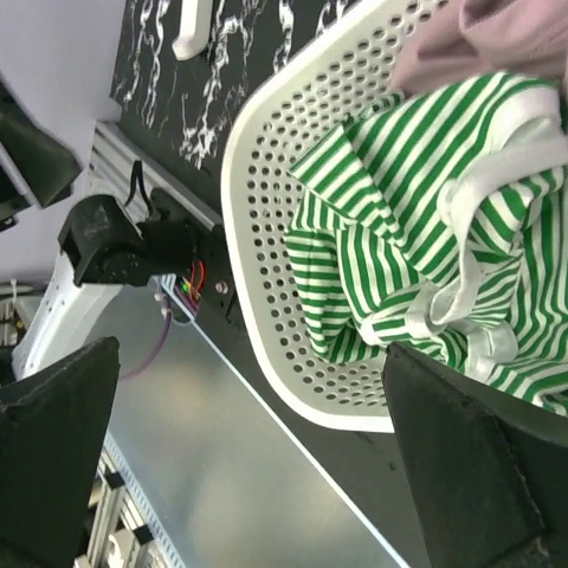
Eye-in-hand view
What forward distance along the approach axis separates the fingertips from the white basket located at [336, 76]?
22.3 cm
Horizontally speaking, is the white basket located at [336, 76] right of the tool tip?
Yes
